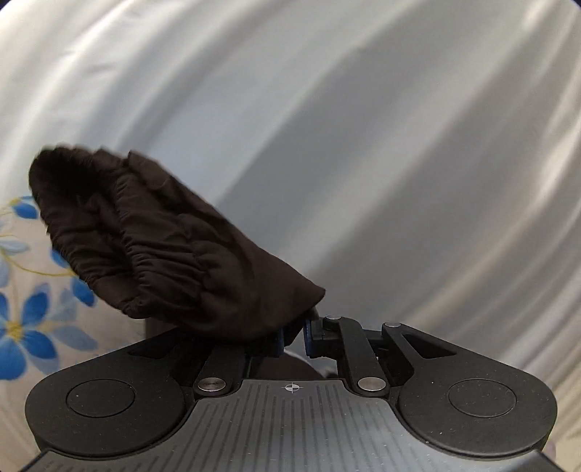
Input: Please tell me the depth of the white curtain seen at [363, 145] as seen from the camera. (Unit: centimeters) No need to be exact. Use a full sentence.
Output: The white curtain seen at [363, 145] appears at a camera distance of 37cm.
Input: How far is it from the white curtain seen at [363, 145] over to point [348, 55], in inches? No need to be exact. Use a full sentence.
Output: The vector from the white curtain seen at [363, 145] to point [348, 55] has a length of 6in.
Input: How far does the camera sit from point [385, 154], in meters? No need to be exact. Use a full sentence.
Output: Point [385, 154] sits 0.36m from the camera.
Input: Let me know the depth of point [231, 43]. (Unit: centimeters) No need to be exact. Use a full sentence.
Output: The distance from the camera to point [231, 43] is 33cm.
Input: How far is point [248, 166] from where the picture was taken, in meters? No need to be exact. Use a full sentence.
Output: The camera sees point [248, 166] at a depth of 0.40m.
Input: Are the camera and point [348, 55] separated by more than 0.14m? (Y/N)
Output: Y
